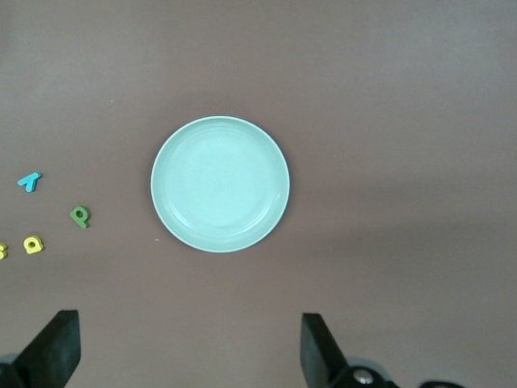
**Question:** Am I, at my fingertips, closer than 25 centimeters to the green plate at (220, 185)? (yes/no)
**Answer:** no

